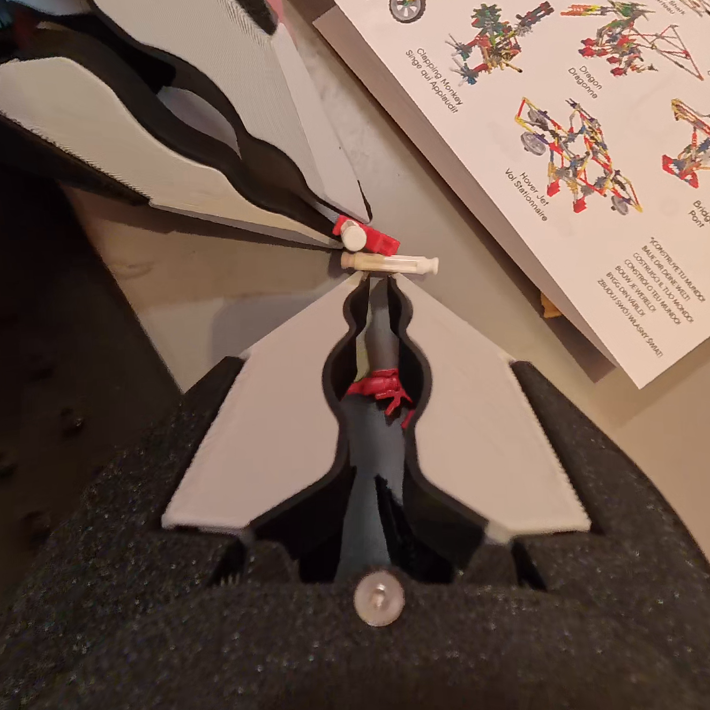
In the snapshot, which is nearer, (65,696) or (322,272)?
(65,696)

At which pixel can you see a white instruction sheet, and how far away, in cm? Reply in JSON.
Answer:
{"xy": [592, 59], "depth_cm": 14.6}

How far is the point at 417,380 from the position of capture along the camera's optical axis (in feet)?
0.339

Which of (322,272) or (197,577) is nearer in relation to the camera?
(197,577)

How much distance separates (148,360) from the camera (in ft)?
0.512

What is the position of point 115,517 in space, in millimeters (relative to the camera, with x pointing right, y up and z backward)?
(-35, -23, -68)

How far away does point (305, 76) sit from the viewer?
0.114 metres

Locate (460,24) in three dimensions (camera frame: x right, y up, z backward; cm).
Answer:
(4.0, 12.5, -15.1)

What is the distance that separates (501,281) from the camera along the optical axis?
6.26 inches

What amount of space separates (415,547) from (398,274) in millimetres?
94

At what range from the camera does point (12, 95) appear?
0.364ft

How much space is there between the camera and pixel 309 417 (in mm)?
83

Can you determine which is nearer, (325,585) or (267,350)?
(325,585)

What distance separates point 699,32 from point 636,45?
0.082 feet

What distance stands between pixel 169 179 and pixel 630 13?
0.584 feet

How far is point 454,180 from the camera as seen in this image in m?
0.157

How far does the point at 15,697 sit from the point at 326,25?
21.2 centimetres

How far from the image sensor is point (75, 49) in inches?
4.24
